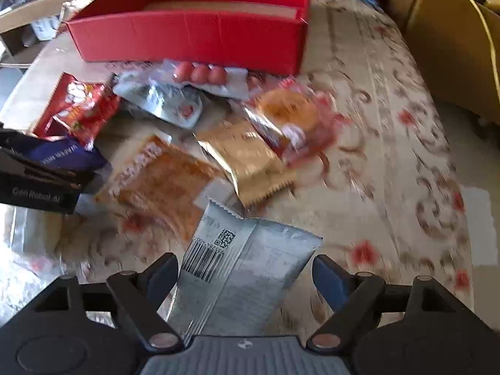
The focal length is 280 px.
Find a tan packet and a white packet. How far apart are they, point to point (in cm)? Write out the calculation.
Tan packet: pixel (255, 172), depth ≈ 21.2 cm
White packet: pixel (241, 265), depth ≈ 12.5 cm
Gap in the image plane ≈ 5.1 cm
Depth gap = 21.2 - 12.5 = 8.7 cm
Total distance = sqrt(gap in the image plane^2 + depth gap^2) = sqrt(5.1^2 + 8.7^2) = 10.1 cm
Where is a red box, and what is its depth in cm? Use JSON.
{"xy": [113, 29], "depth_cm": 24.5}
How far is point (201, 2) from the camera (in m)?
0.356
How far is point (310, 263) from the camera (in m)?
0.193
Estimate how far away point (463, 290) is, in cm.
17.9
